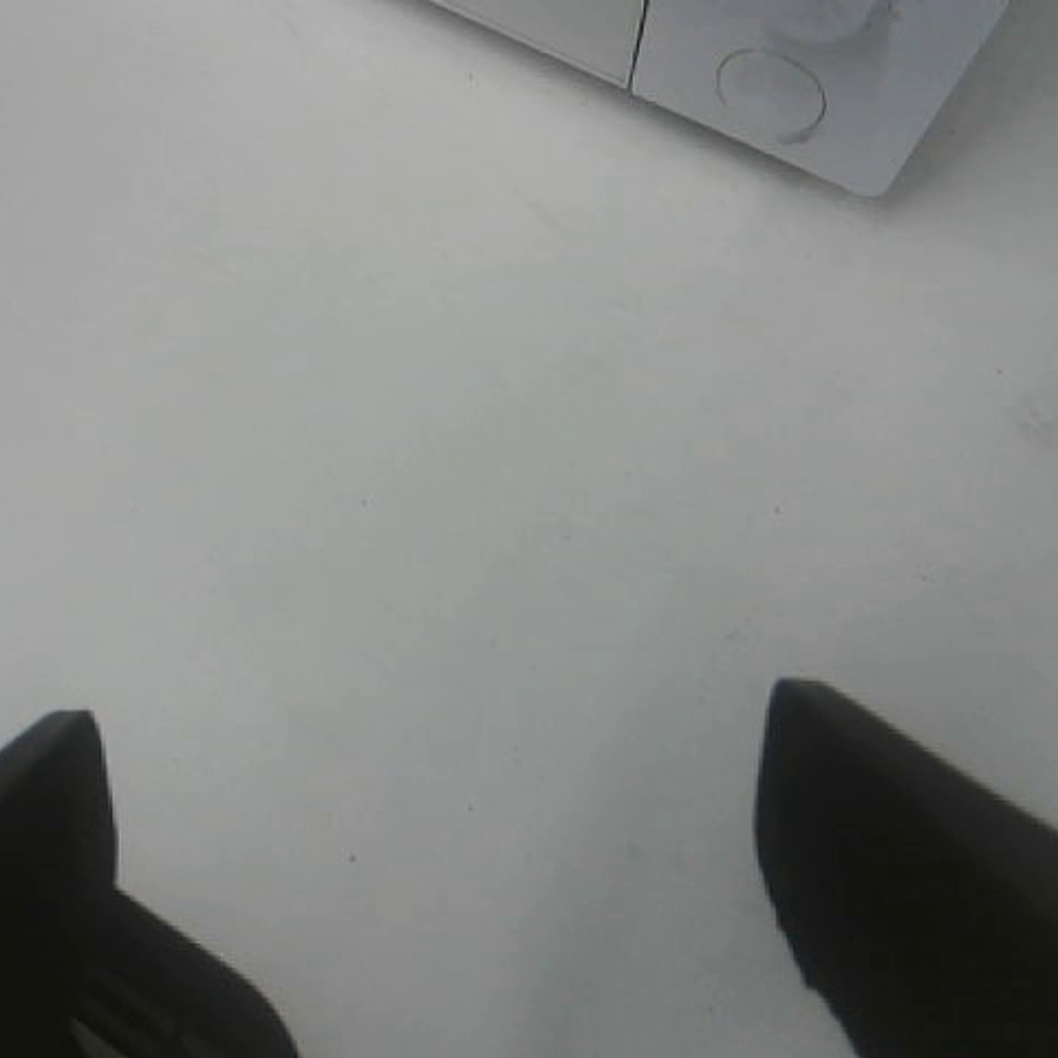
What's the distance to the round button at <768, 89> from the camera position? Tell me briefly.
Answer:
The round button at <768, 89> sits about 34.4 centimetres away.
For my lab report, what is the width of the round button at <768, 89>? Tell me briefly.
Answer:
Probably around 3.5 centimetres.
